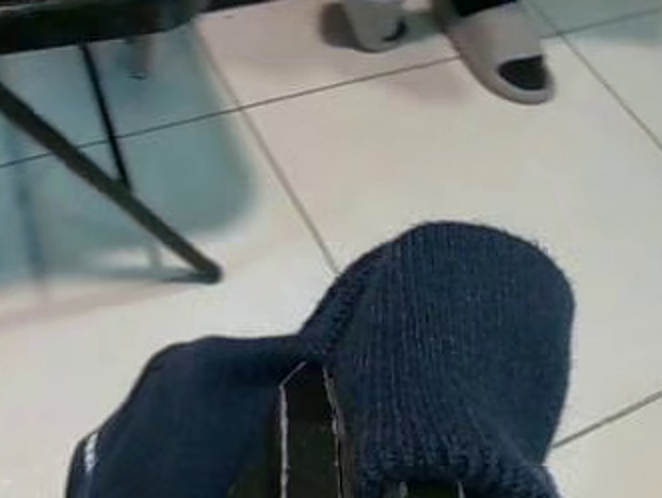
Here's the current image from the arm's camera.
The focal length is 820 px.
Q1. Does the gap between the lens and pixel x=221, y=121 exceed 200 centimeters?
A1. No

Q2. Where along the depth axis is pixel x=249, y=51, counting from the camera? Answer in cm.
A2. Around 112.9 centimeters.

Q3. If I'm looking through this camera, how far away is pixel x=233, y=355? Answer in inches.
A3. I'd estimate 4.7 inches.

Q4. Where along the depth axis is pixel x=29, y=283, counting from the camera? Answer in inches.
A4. Estimated at 34.5 inches.

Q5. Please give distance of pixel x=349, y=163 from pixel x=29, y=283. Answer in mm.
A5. 424 millimeters

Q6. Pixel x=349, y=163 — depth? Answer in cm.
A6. The camera is 105.2 centimeters from pixel x=349, y=163.

